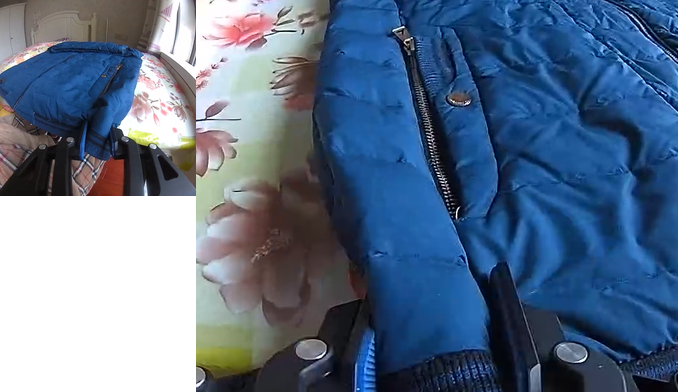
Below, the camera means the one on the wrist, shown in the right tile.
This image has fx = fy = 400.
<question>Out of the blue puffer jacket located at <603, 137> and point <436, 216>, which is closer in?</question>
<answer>point <436, 216></answer>
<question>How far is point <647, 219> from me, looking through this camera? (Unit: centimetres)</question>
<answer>15 centimetres</answer>
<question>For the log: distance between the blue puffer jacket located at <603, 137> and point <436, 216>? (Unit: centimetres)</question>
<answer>10 centimetres</answer>
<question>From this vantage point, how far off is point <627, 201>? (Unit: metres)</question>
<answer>0.15 metres</answer>
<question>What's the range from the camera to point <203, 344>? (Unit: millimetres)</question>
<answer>130 millimetres</answer>
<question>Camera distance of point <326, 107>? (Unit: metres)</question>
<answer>0.18 metres</answer>
